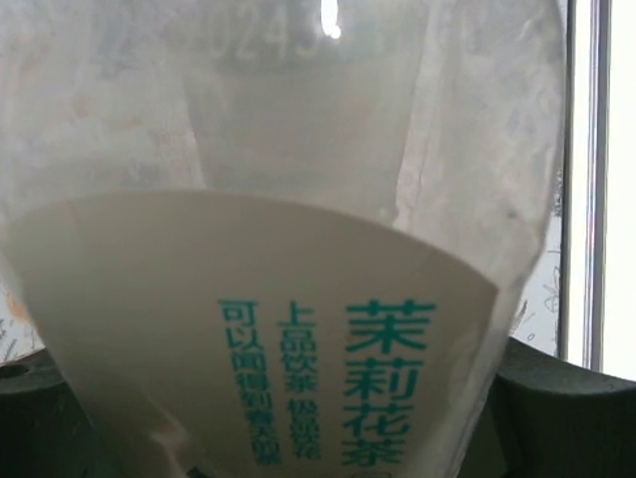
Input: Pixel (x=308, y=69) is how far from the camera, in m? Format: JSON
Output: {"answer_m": 0.295}
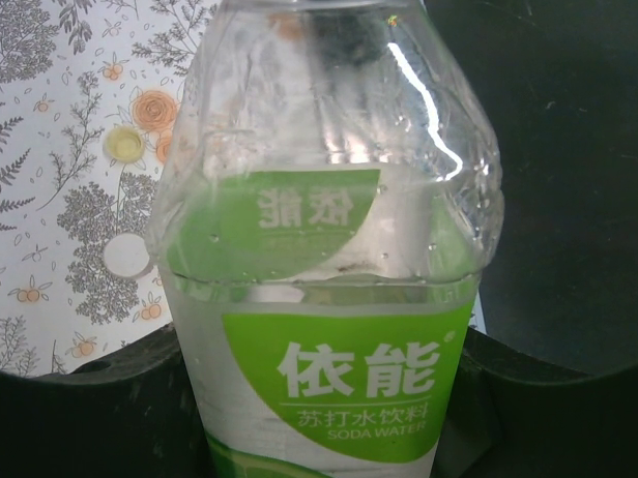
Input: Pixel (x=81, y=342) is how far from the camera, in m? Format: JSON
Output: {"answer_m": 0.327}
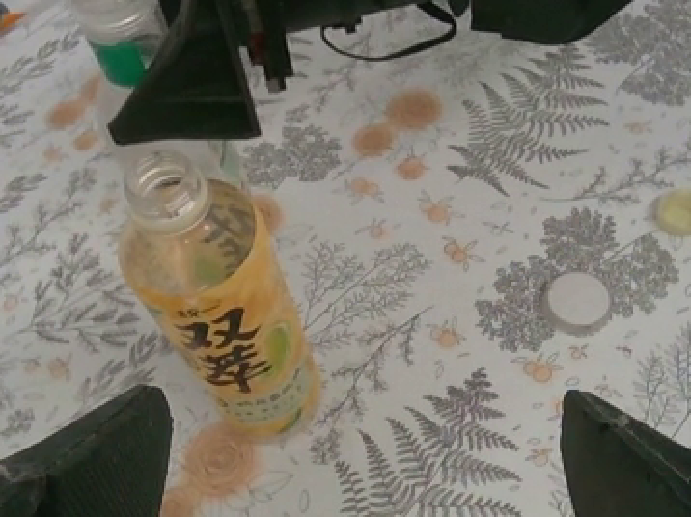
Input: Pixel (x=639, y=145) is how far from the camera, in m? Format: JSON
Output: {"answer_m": 0.527}
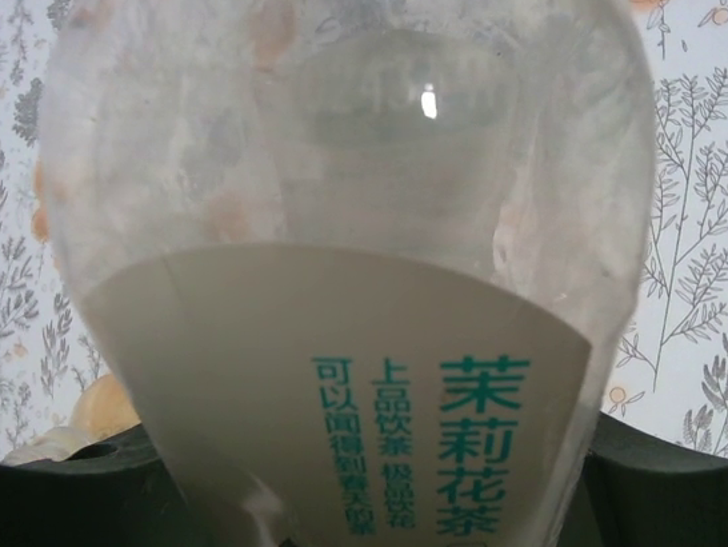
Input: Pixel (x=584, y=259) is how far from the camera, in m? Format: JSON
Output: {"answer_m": 0.293}
